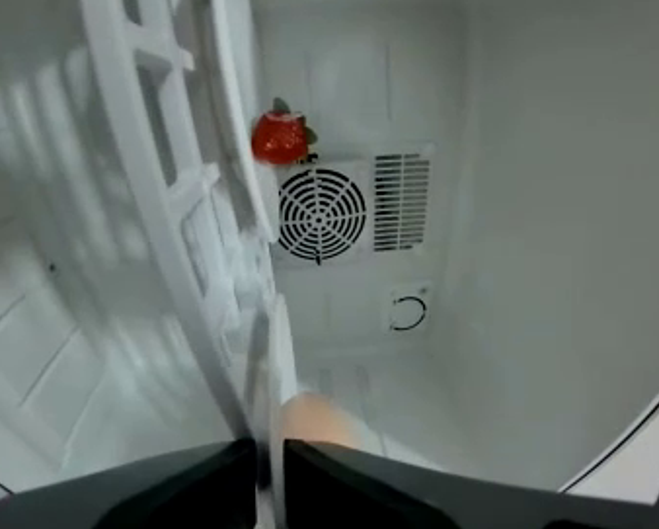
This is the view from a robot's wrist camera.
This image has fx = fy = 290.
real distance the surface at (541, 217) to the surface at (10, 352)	385 mm
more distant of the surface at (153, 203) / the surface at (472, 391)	the surface at (472, 391)
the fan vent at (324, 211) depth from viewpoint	240 mm
